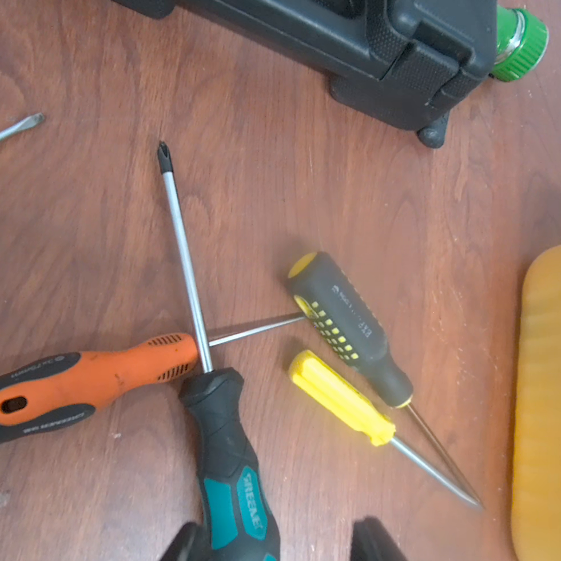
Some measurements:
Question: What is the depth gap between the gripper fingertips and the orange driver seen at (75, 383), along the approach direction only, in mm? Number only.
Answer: 54

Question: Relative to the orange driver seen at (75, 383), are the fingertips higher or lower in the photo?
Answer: lower

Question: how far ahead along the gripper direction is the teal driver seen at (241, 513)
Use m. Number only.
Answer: 0.043

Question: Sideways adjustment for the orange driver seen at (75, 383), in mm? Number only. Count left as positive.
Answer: 77

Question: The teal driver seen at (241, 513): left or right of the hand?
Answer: left

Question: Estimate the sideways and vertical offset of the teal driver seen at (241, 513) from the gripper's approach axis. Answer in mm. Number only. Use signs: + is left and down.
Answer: 17, 50

